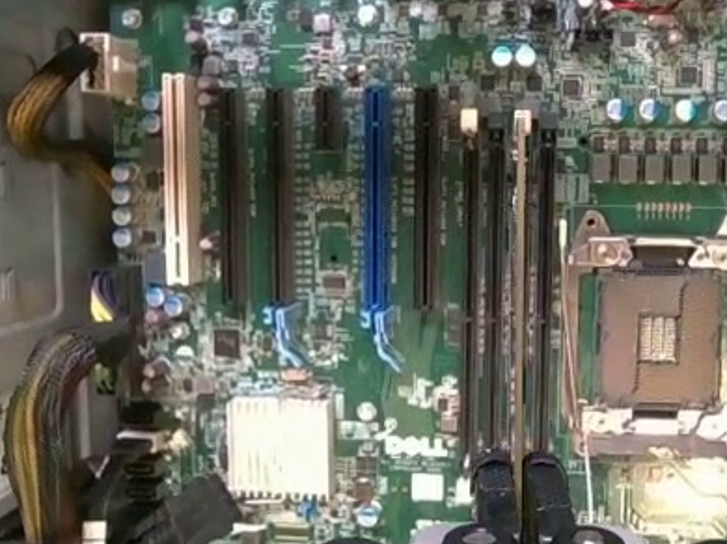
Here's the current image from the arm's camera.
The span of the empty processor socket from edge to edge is 4.9cm.
